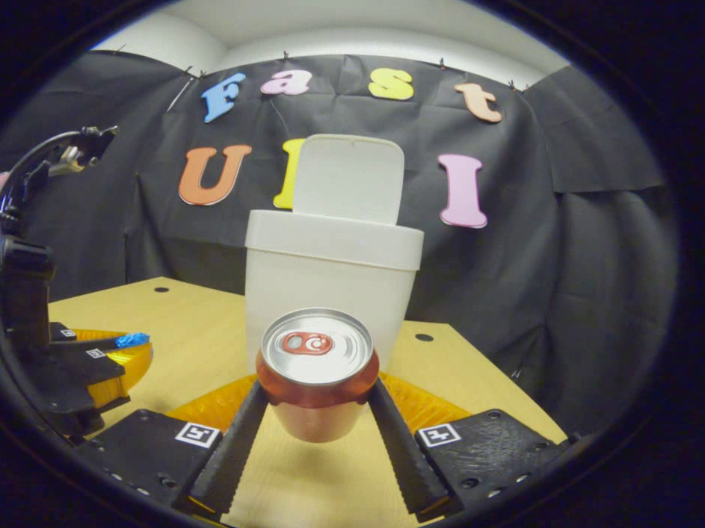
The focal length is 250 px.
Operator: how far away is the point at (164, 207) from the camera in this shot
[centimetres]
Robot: 73.3
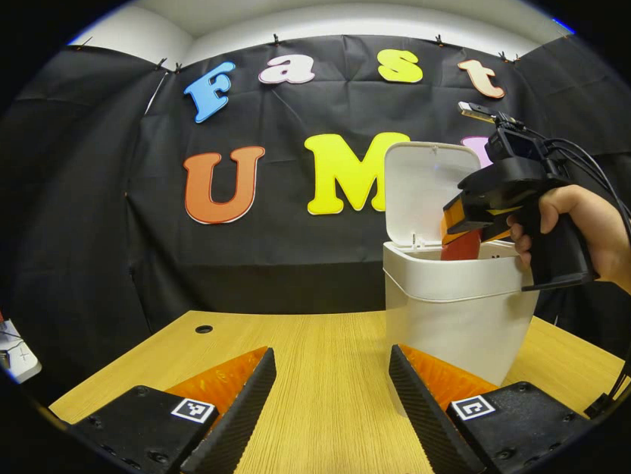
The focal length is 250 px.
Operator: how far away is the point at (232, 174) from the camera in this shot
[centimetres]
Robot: 73.7
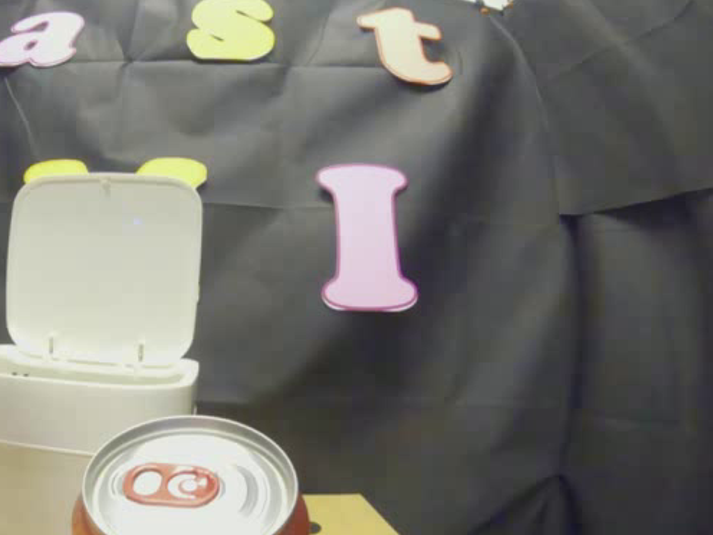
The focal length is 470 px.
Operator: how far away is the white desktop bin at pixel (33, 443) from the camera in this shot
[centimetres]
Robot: 18.4
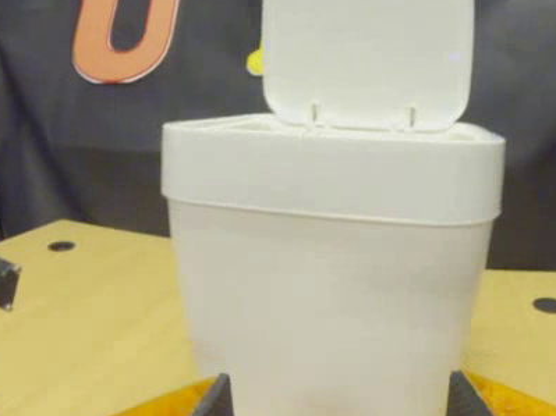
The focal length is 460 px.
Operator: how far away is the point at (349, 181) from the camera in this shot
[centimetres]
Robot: 21.4
